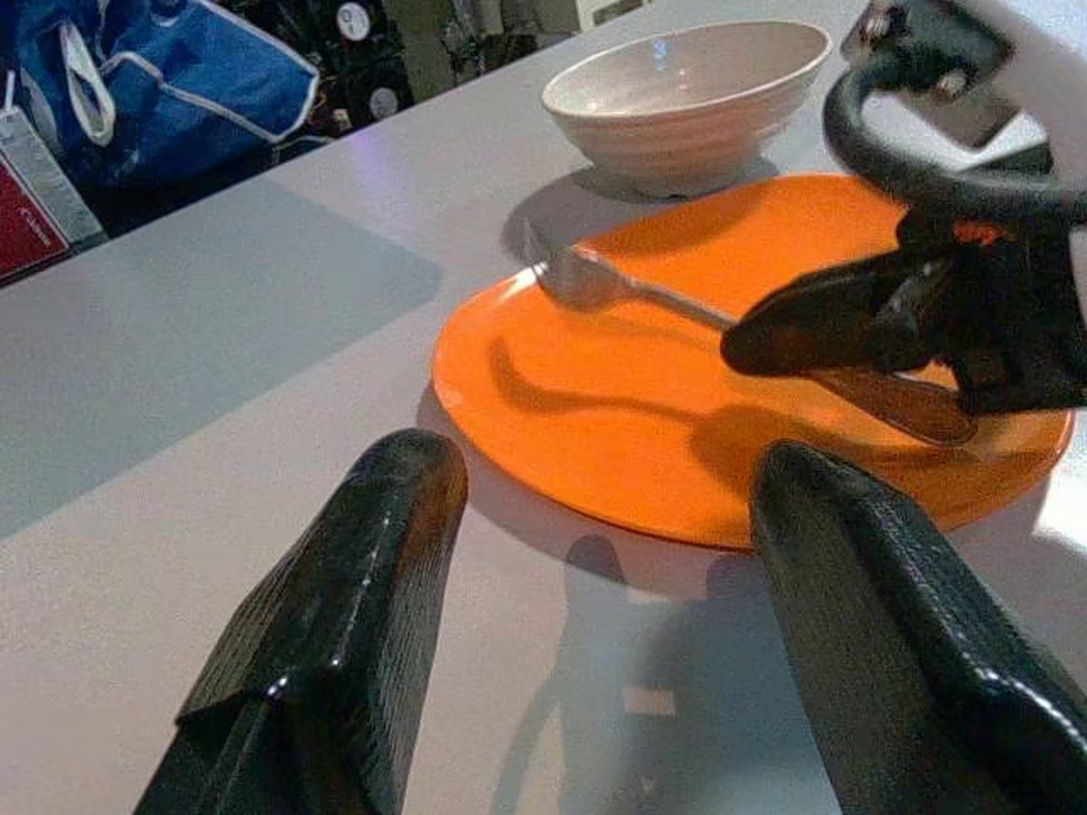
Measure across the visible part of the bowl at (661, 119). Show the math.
True size: about 12.1 cm
Edges: (575, 145), (815, 73)
Size in pixels = sqrt((815 - 575)^2 + (145 - 73)^2) = 251 px
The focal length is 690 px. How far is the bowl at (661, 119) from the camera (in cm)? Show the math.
Distance from the camera = focal length * true size / size in pixels = 690 * 12.1 / 251 = 33.3 cm
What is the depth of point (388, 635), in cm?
6.6
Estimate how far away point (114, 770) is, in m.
0.194
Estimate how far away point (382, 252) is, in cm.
42.8
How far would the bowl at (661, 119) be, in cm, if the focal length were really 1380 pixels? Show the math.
Distance from the camera = focal length * true size / size in pixels = 1380 * 12.1 / 251 = 66.5 cm
